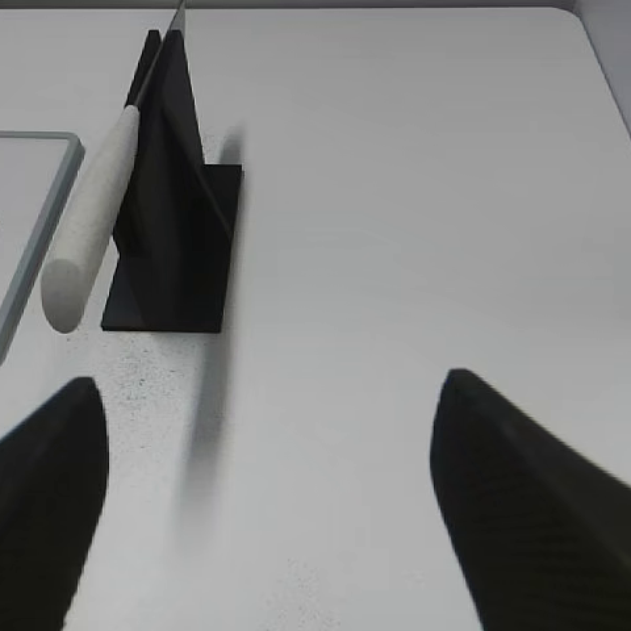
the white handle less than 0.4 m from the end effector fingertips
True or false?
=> true
